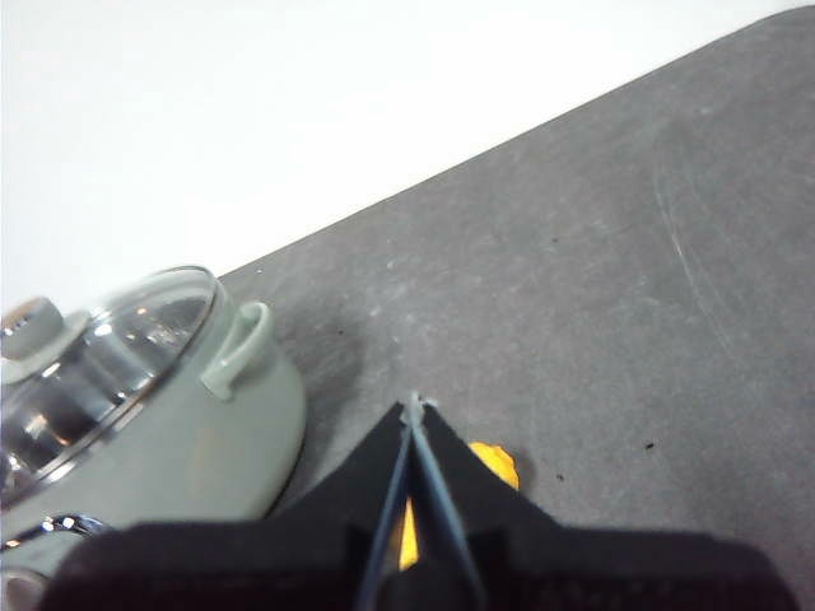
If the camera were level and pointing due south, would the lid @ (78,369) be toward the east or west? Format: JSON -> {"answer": "east"}
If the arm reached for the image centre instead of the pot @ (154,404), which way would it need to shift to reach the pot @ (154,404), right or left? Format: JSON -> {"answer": "left"}
